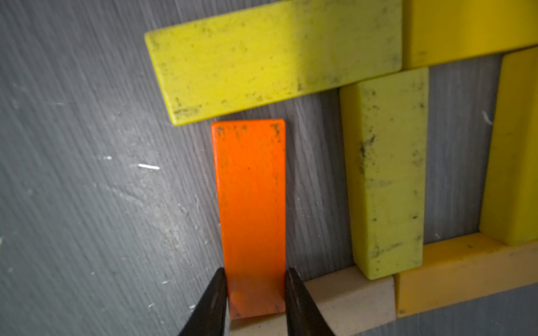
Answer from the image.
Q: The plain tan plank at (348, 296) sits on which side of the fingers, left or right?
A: right
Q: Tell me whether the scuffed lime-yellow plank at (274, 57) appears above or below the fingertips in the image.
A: above
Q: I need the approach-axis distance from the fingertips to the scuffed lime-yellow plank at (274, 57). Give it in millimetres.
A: 14 millimetres
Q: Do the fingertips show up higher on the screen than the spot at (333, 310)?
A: yes
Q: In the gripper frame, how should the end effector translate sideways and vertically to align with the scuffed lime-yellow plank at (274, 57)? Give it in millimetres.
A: right by 4 millimetres, then up by 91 millimetres
